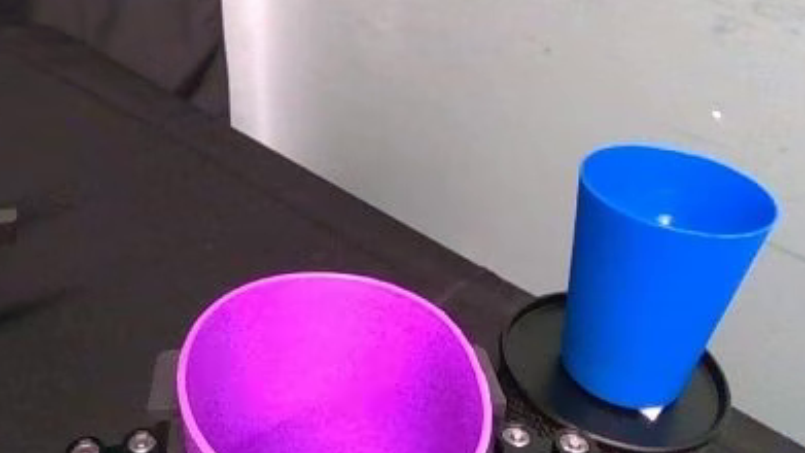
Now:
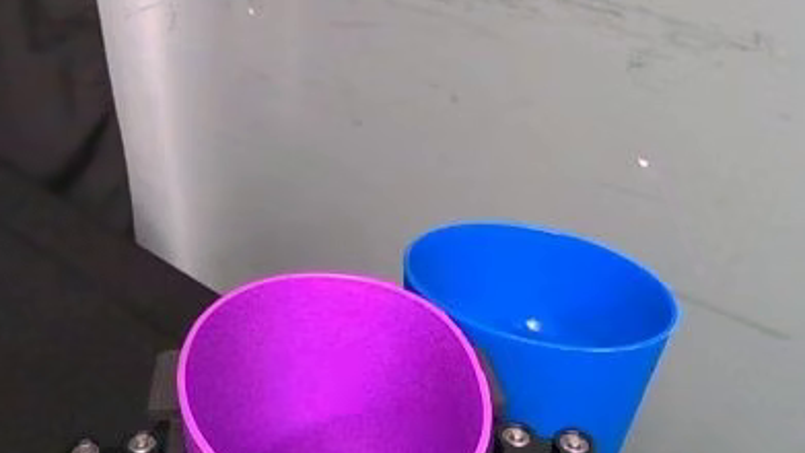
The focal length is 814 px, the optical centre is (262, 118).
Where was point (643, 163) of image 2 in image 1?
[716, 115]
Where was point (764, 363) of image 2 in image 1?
out of view
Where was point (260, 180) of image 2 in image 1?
[350, 114]
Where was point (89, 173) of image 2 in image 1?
[196, 99]
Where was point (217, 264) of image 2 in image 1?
hidden
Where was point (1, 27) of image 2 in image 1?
out of view
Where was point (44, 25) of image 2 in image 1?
out of view
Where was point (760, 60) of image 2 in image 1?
out of view
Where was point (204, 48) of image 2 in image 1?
out of view
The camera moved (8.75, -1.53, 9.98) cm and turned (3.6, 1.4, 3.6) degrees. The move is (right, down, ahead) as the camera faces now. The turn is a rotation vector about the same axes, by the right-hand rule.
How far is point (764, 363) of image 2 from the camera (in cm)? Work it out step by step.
Same point in image 1: out of view, so can't triangulate
Estimated depth ≈ 54.0 cm
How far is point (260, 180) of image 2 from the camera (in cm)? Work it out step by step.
Same point in image 1: (350, 114)
Lens distortion: small
Without the rotation = (350, 114) rotated by (-3.6, -1.4, -3.6) degrees = (331, 160)
Parallax in x = 331 - 260 = 71 px
Pixels from centre = 331 - 262 = 69 px
Depth = (focal length × move right - pixels from centre × move ahead) / parallax = (814 × 8.75 - 69 × 9.98) / 71 = (7122.5 - 688.62) / 71 = 6433.88 / 71 = 90.6 cm
